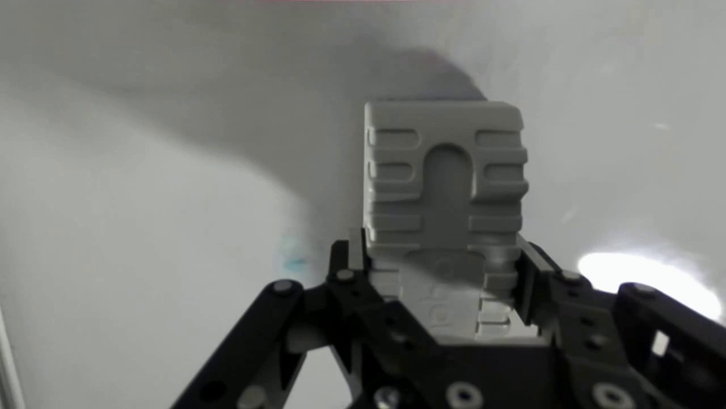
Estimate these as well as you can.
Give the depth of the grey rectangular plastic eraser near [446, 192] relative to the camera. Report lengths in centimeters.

13.8 cm

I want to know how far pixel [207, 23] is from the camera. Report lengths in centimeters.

16.1 cm

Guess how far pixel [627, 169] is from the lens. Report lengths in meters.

0.180 m

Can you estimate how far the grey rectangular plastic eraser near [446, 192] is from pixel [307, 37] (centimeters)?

8.8 cm

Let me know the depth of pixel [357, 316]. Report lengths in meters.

0.097 m

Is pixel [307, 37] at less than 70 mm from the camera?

no

